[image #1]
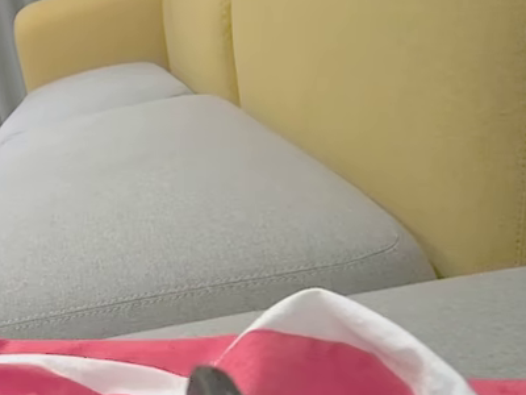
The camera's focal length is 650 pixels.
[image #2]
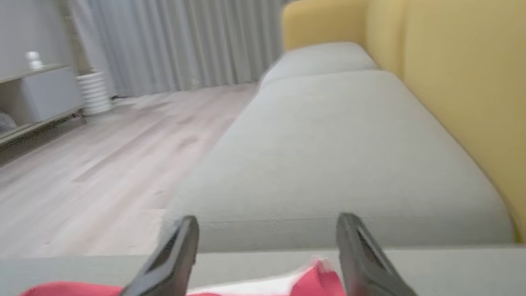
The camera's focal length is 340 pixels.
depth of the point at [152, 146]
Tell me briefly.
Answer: Looks like 207.5 cm.
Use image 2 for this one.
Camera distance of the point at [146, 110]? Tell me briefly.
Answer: 309.8 cm, roughly.
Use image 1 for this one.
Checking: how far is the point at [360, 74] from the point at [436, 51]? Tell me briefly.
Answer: Around 17.9 cm, point to point.
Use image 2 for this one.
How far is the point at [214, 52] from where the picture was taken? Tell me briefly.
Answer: Roughly 361.2 cm from the viewpoint.
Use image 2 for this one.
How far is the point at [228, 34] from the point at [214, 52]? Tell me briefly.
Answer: Roughly 22.9 cm in a straight line.
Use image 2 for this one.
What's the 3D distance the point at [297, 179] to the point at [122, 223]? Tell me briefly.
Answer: I get 91.2 cm.
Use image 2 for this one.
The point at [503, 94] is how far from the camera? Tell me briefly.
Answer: It's about 55.6 cm away.
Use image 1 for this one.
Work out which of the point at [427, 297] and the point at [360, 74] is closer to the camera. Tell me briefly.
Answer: The point at [427, 297] is the nearer one.
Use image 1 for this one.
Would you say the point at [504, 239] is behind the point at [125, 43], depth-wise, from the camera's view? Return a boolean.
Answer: False
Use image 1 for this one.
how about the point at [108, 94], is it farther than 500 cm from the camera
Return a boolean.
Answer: False
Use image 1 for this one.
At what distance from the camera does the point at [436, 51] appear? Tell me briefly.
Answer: 66.2 cm or so.
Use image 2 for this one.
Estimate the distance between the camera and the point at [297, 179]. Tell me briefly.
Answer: Roughly 56.6 cm from the viewpoint.
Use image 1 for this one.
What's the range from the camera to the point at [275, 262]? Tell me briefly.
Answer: 60.7 cm.
